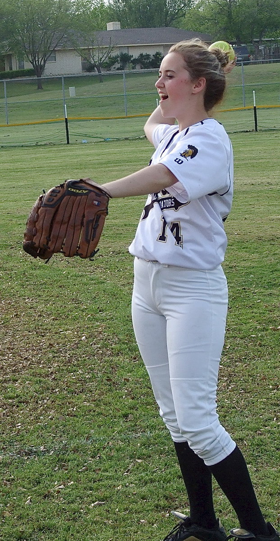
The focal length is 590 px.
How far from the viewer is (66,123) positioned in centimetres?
2538

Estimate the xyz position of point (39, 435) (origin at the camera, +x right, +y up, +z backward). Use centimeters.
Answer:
(-66, -109, -391)

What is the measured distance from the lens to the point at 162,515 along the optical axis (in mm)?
3084

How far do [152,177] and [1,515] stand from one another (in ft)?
6.64

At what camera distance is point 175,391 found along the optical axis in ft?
7.97

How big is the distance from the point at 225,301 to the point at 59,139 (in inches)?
1033

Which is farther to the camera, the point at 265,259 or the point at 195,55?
the point at 265,259

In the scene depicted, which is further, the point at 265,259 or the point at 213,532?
the point at 265,259

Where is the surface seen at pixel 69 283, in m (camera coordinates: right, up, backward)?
(-0.85, -0.16, -7.16)

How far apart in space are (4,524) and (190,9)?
280 ft

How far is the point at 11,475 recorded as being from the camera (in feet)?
11.4

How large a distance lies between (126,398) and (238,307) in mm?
2115

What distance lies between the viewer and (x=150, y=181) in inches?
88.2

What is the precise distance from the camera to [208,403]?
2.41m

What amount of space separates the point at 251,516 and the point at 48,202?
5.20ft

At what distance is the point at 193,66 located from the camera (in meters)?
2.46

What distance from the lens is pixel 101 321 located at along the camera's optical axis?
19.4 feet

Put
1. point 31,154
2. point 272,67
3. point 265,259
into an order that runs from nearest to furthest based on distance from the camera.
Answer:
point 265,259, point 31,154, point 272,67

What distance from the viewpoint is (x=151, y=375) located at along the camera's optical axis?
270 centimetres

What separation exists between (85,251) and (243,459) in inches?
44.0

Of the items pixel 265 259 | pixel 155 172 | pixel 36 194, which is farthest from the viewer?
pixel 36 194

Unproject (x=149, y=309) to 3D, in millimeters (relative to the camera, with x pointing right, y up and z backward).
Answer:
(41, -171, -2592)

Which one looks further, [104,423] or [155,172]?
[104,423]
